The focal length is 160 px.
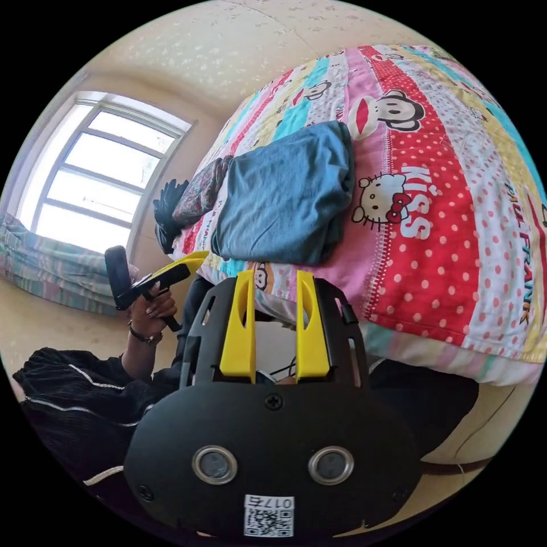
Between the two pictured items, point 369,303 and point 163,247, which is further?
point 163,247

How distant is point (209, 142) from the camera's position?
1.237 metres

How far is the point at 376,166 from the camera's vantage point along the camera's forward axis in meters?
0.163

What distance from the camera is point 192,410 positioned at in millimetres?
39

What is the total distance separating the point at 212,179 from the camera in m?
0.519

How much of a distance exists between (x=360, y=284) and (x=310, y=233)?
7.9 centimetres

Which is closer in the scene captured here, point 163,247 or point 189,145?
point 163,247

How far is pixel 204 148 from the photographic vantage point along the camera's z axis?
122.5cm

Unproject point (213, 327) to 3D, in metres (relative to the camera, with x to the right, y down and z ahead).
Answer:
(-0.030, 0.025, 0.075)

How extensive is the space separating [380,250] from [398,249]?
0.066 ft

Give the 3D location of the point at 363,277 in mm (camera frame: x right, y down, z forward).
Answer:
(98, -1, 156)

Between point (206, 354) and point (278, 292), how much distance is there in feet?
0.582

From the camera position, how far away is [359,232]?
16.5cm

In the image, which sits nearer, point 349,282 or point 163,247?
point 349,282

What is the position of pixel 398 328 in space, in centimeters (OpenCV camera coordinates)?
(12.5, 5.0, 12.5)

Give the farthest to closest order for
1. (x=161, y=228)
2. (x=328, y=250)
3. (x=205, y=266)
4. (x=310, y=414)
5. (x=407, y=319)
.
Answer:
(x=161, y=228) > (x=205, y=266) > (x=328, y=250) > (x=407, y=319) > (x=310, y=414)

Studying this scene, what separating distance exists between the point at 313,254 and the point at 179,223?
72.0 centimetres

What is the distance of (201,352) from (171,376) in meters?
0.420

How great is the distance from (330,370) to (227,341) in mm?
48

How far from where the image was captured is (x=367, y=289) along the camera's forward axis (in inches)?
5.98

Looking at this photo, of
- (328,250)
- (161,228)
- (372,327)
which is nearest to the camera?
(372,327)

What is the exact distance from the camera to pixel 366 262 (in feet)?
0.511

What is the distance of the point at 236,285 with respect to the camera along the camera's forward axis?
3.89 inches
